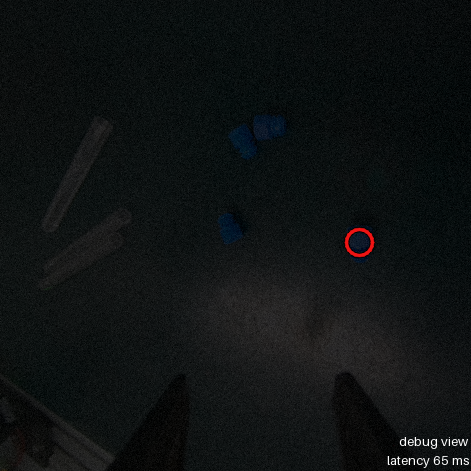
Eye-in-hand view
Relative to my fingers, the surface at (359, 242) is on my right.
